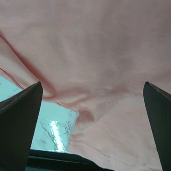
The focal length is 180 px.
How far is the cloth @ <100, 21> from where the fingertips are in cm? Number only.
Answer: 7.1
